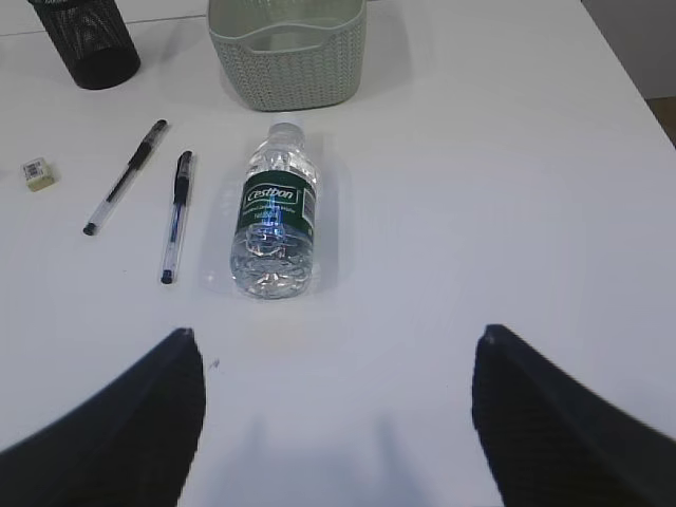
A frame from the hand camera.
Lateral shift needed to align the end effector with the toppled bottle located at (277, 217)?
Close to 3.7 cm to the left.
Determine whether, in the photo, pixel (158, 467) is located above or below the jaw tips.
Pixel (158, 467) appears below the jaw tips in the photo.
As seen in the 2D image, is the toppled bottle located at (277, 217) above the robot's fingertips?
Yes.
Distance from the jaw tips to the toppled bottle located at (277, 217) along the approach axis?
About 24.4 cm along the axis.
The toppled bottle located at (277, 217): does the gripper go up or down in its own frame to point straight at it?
The gripper should go down.
